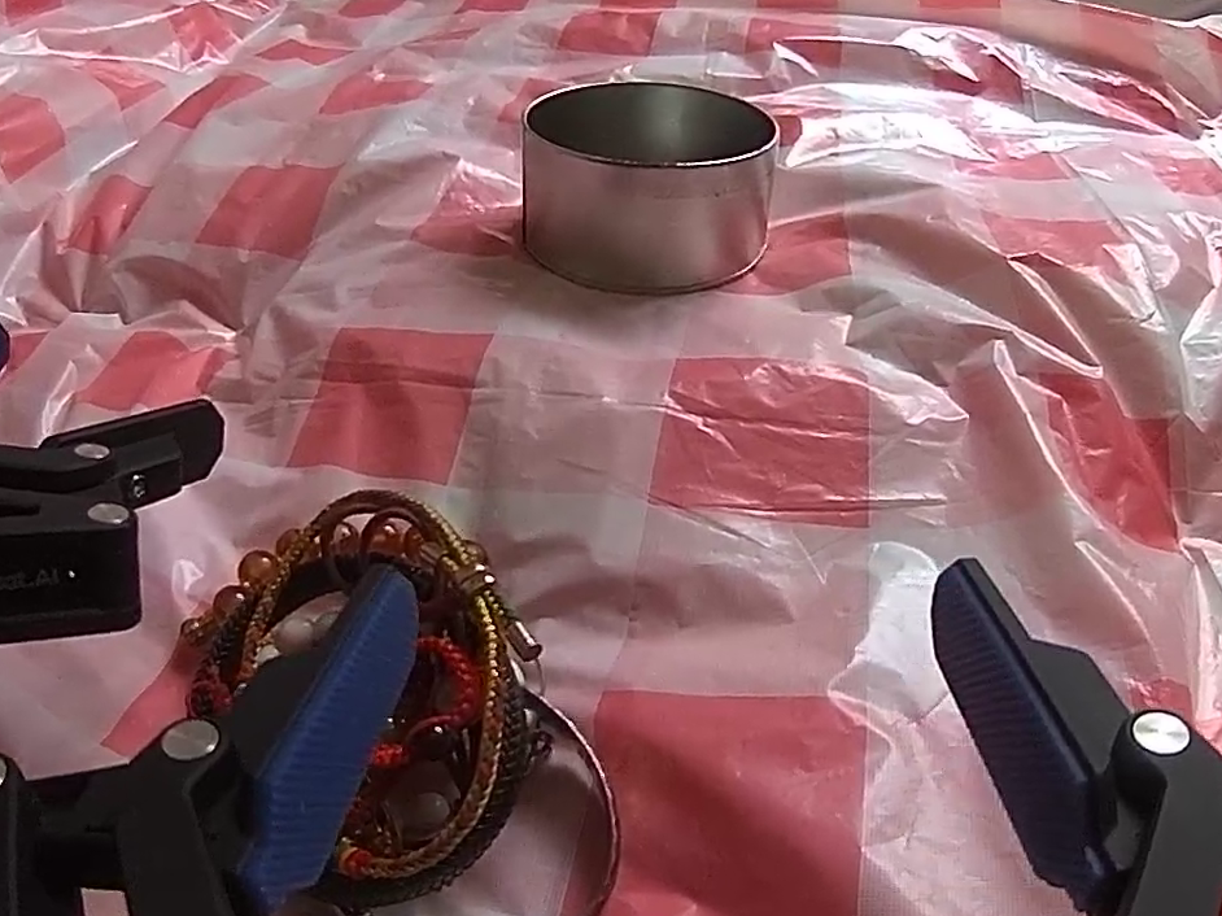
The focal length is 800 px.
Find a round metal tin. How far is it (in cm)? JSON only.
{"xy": [649, 204], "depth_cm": 26.8}
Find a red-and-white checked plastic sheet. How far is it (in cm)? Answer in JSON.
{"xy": [802, 437], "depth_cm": 21.8}
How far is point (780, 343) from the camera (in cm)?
25.0
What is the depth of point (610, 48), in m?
0.45
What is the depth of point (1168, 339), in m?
0.24
